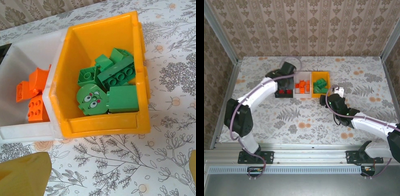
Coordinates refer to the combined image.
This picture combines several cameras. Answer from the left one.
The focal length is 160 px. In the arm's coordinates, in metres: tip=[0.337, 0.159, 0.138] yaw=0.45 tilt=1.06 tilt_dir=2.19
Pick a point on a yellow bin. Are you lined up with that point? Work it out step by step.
Yellow bin: pixel (100, 41)
Where the gripper would land, going straight down: (149, 181)
Offset right in the picture ≈ -0.049 m
Offset up in the picture ≈ 0.216 m
Picture right, in the arm's axes = (cos(yaw), sin(yaw)) = (cos(0.45), sin(0.45)) = (0.900, 0.435)
Picture up, in the arm's axes = (-sin(yaw), cos(yaw)) = (-0.435, 0.900)
Move = offset right × picture right + offset up × picture up = -0.049 × (0.900, 0.435) + 0.216 × (-0.435, 0.900) = (-0.138, 0.173) m
Target = tip + move = (0.337, 0.159) + (-0.138, 0.173) = (0.199, 0.332) m
Distance to move = √((-0.138)² + 0.173²) = 0.221 m
Lined up (within 0.02 m)? 0.221 ≥ 0.02, so no
